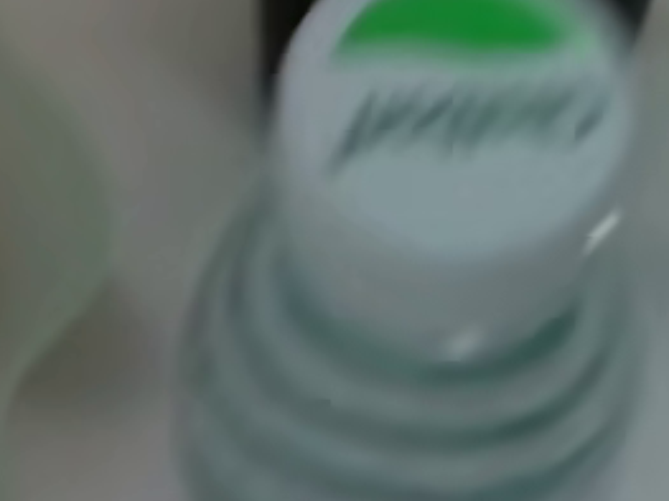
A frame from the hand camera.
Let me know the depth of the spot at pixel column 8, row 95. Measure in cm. 28.9 centimetres
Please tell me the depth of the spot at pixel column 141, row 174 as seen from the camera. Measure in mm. 339 millimetres
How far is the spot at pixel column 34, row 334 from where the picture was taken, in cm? 28.1 centimetres
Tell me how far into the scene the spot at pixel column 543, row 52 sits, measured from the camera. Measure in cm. 15.2 centimetres
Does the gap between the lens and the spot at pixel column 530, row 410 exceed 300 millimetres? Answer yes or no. no
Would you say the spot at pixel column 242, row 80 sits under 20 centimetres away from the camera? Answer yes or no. no
